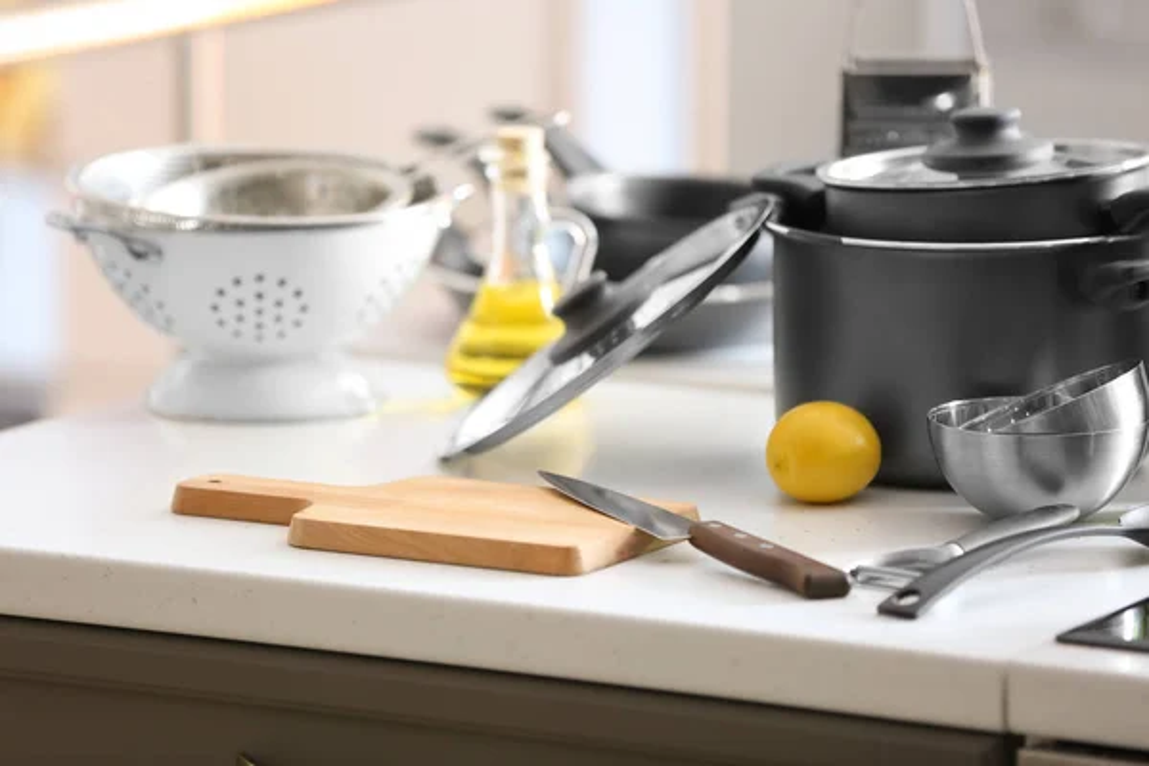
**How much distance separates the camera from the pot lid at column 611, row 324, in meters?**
Approx. 1.86 m

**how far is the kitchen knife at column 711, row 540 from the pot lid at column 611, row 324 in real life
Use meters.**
Approx. 0.26 m

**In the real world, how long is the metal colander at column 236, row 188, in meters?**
Approx. 0.23 m

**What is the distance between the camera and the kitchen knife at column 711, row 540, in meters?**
Approx. 1.63 m

